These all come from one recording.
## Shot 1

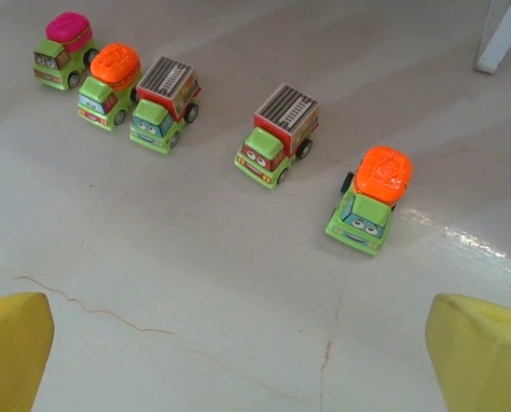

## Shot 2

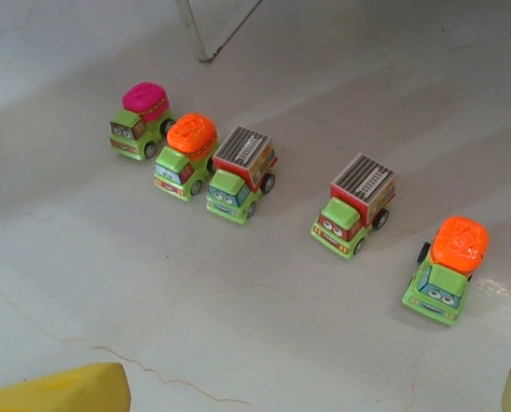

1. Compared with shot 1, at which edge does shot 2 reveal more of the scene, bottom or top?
Top
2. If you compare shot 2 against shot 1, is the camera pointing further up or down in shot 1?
Down
